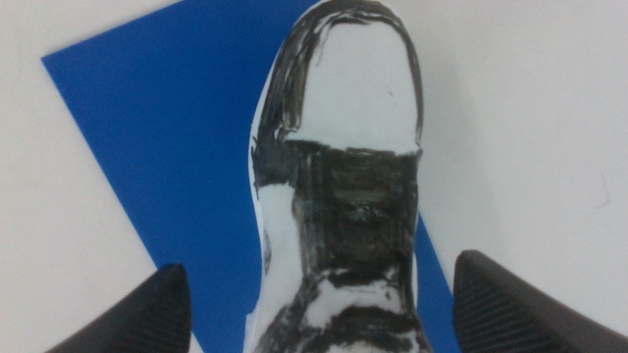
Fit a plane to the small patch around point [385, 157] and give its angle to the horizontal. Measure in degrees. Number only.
33
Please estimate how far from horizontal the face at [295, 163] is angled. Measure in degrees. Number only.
47
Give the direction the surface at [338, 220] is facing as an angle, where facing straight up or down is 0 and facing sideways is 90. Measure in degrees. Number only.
27
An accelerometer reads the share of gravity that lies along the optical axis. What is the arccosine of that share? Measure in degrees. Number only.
15
